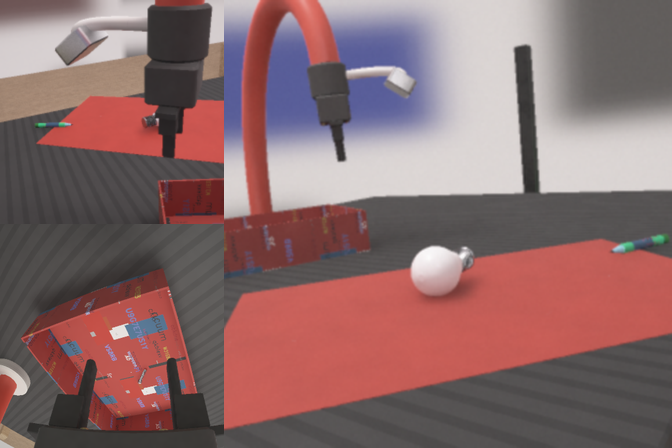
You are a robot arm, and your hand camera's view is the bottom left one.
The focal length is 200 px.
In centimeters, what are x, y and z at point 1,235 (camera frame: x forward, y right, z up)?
(22.5, -15.8, 13.5)

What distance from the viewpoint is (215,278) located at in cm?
22.2

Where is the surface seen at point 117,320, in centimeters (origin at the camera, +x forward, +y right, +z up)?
(27.6, 0.7, 2.2)

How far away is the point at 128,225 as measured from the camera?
0.668 ft

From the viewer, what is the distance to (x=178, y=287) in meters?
0.238

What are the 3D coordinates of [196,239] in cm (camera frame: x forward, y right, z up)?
(19.9, 9.5, 11.4)

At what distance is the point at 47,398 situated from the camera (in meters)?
0.418

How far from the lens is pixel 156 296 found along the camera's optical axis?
0.247 m

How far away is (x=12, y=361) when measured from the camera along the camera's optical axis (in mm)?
363

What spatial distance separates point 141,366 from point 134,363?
0.57 inches

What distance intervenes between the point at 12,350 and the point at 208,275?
34.6cm

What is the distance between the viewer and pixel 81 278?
0.250 metres

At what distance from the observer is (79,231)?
215mm

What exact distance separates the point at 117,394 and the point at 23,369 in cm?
19.3

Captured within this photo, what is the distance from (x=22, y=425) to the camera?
536 millimetres
